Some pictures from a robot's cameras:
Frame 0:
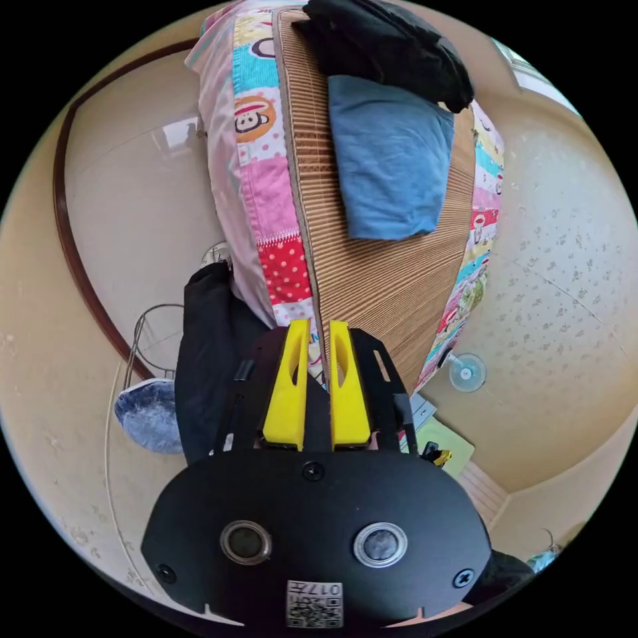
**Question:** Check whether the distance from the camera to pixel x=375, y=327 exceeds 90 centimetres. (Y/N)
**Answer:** N

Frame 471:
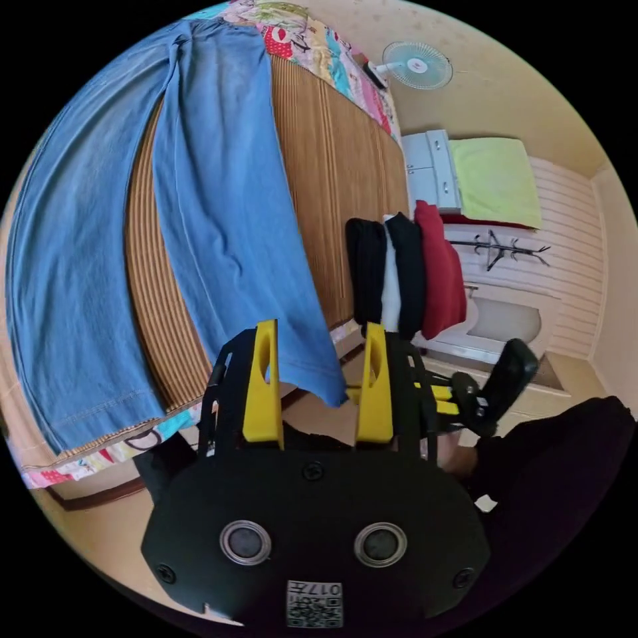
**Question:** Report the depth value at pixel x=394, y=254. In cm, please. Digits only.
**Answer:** 41.4

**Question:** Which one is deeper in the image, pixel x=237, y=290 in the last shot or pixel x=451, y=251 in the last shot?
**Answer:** pixel x=451, y=251 in the last shot

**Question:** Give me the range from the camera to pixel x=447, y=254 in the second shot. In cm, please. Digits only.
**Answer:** 37.3

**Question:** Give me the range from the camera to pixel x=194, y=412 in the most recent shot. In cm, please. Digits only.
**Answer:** 24.5

